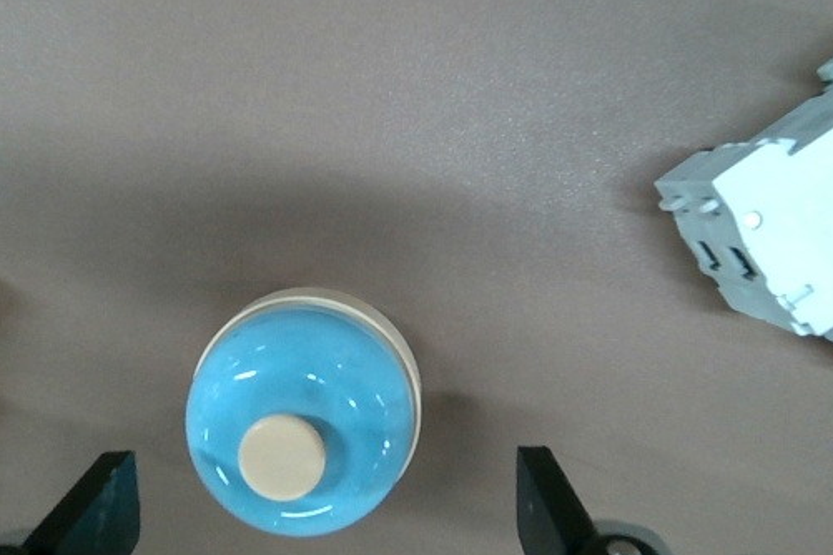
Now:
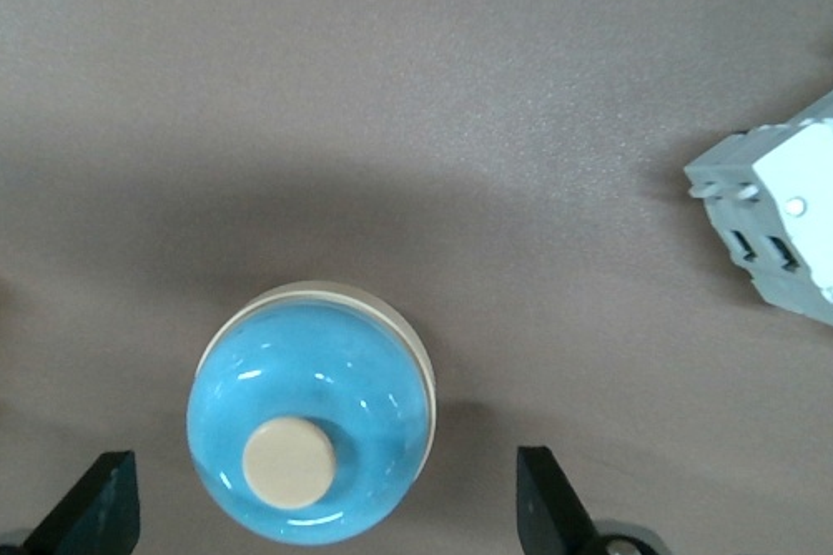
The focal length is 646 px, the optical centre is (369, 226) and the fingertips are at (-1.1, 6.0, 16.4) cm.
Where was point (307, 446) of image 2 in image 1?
[299, 443]
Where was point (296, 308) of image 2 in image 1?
[289, 313]
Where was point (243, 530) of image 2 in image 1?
[239, 523]
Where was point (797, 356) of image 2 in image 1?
[761, 359]
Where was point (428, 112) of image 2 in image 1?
[415, 128]
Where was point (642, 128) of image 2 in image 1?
[616, 145]
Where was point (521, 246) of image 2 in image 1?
[502, 255]
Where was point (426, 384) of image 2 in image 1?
[412, 385]
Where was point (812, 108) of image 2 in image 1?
[772, 128]
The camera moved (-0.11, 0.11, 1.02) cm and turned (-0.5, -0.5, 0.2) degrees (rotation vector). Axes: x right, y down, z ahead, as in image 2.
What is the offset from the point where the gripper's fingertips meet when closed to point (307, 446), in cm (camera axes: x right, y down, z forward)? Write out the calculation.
Same point in image 1: (299, 443)
Lens distortion: small
With the camera's turn undone = (299, 443) rotated by (0.5, 0.5, -0.2) degrees = (306, 437)
Disparity in y = 437 - 446 = -9 px, too small to triangulate
Depth ≈ 13.4 cm
Right of the camera = (x - centre x) × depth / focal length = (307 - 369) × 13.4 / 646 = -1.3 cm
Down from the camera = (y - centre y) × depth / focal length = (446 - 226) × 13.4 / 646 = 4.6 cm
From the fingertips = (right, down, depth) - fingertips = (-1.3, 4.6, 13.4) - (-1.1, 6.0, 16.4) = (-0.2, -1.4, -3.0) cm
If I closed now, would that point be between the fingertips? maybe
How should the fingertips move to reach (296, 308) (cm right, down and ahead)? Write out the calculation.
Same point in image 1: (289, 313)
Lens distortion: small
With the camera's turn undone = (289, 313) rotated by (0.5, 0.5, -0.2) degrees = (295, 307)
Disparity in x = 295 - 296 = -1 px, too small to triangulate
Depth ≈ 15.2 cm
Right of the camera = (x - centre x) × depth / focal length = (296 - 369) × 15.2 / 646 = -1.7 cm
Down from the camera = (y - centre y) × depth / focal length = (308 - 226) × 15.2 / 646 = 1.9 cm
From the fingertips = (right, down, depth) - fingertips = (-1.7, 1.9, 15.2) - (-1.1, 6.0, 16.4) = (-0.6, -4.1, -1.2) cm
If I closed now, would that point be between the fingertips? no
